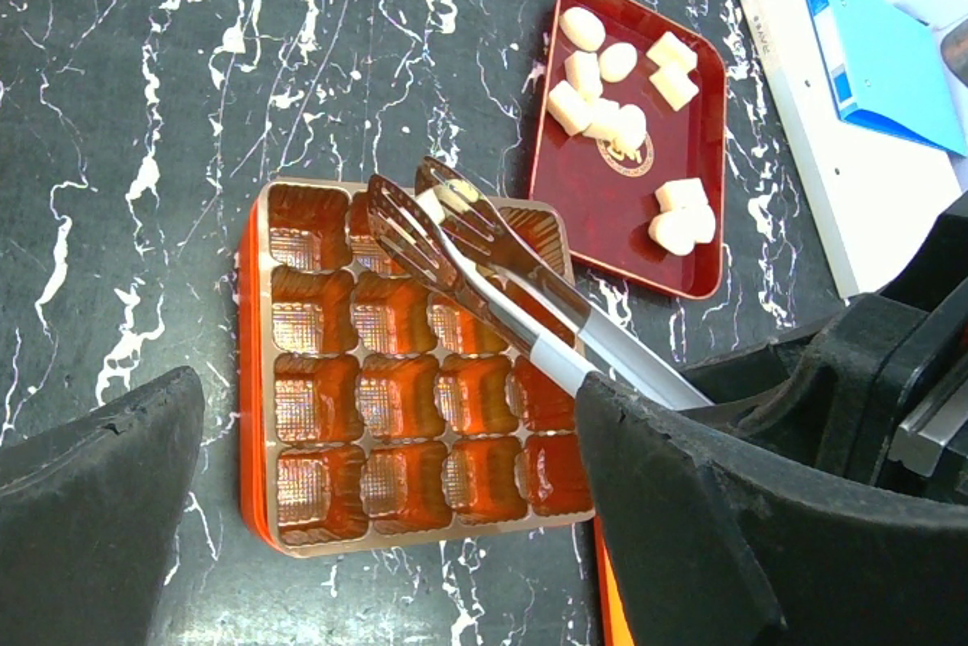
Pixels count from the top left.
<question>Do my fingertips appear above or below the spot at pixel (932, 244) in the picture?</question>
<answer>below</answer>
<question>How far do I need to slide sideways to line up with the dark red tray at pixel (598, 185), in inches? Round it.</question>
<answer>right 6 inches</answer>
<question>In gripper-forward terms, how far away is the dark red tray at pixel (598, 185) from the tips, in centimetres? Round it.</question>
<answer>29 centimetres</answer>
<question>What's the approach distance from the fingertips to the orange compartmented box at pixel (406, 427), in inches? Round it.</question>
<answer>4 inches</answer>
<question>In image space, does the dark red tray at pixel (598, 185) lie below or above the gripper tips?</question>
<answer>above</answer>
